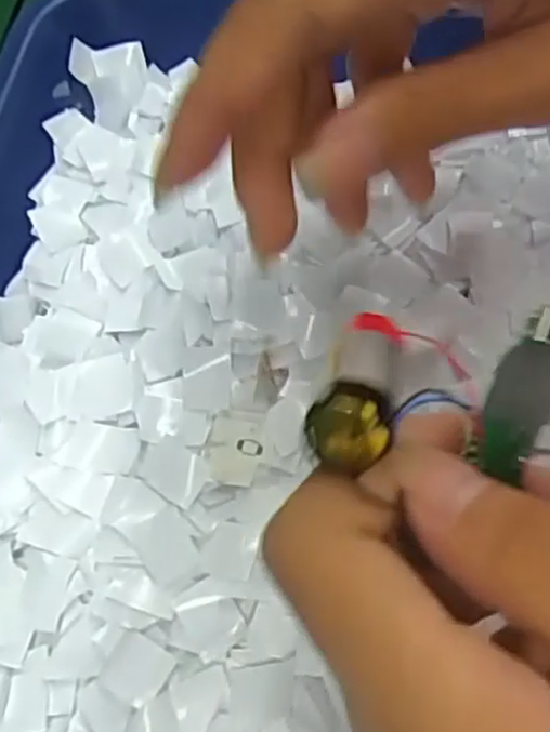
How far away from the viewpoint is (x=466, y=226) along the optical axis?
0.751ft

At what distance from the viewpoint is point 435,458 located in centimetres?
13.4

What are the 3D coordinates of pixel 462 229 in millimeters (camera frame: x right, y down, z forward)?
(61, -45, 229)

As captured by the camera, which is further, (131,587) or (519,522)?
(131,587)

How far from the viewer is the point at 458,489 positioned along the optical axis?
128 mm

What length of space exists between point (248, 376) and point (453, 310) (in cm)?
6.8

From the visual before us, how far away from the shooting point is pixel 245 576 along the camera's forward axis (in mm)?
214

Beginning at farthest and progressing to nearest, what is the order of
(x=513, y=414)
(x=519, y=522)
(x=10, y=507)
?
(x=10, y=507) → (x=513, y=414) → (x=519, y=522)

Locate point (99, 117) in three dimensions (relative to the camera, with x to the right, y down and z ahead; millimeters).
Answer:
(-69, -100, 293)

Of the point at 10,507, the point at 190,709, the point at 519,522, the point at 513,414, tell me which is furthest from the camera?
the point at 10,507

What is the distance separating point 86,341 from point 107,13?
0.136 m

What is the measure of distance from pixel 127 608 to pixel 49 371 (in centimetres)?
8.1

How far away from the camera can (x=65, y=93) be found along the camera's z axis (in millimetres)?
283

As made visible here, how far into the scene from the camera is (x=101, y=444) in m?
0.239

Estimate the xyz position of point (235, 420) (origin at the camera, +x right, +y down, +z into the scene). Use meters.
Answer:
(-0.011, 0.016, 0.233)

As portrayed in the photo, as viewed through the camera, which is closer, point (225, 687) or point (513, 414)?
point (513, 414)

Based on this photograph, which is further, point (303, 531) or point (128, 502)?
point (128, 502)

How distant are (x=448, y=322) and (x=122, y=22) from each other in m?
0.180

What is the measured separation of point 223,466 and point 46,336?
7.5 centimetres

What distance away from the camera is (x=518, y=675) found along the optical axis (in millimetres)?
105

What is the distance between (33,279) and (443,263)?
14.1 cm

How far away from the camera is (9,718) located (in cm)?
21.7

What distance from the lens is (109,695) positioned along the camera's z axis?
0.209 metres
